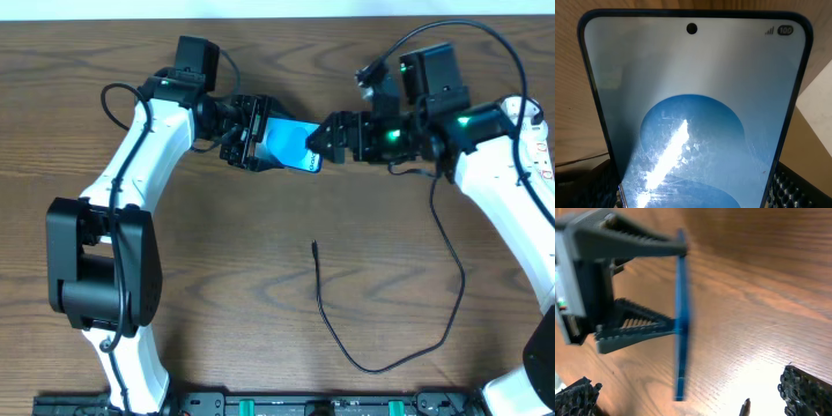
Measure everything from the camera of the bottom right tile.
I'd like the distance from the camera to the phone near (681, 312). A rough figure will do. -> Relative to the camera, the phone near (681, 312) sits at a depth of 102 millimeters.
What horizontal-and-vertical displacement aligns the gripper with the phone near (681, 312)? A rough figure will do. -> Depth aside, aligning with the phone near (681, 312) needs a move of 1 millimeter to the right and 31 millimeters up.
